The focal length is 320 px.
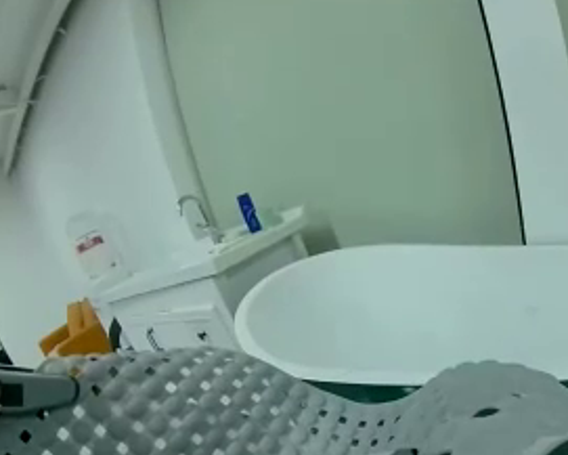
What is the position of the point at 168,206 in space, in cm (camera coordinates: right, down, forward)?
(-63.0, -12.2, 188.9)

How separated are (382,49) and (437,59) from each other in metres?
0.206

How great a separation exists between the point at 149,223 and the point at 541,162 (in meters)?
2.046

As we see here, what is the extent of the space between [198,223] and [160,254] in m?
0.566

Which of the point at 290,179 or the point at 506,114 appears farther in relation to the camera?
the point at 290,179

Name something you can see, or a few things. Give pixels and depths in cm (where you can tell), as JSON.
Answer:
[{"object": "bathtub", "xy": [541, 302], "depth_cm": 70.2}, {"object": "mat", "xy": [164, 412]}]

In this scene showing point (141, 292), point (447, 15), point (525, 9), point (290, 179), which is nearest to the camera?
point (525, 9)

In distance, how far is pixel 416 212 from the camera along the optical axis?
1.162m

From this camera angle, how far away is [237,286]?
1.052m

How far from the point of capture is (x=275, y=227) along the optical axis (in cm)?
119.5

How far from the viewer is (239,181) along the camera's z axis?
169.9cm

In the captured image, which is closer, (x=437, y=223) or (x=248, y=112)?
(x=437, y=223)

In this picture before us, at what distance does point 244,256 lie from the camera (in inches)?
41.68

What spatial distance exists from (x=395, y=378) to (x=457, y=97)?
3.174 ft

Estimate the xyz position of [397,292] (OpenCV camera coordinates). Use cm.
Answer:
(35.6, 20.7, 97.6)

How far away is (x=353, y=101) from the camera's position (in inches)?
47.94

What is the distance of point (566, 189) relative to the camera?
668 mm

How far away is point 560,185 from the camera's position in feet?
2.226
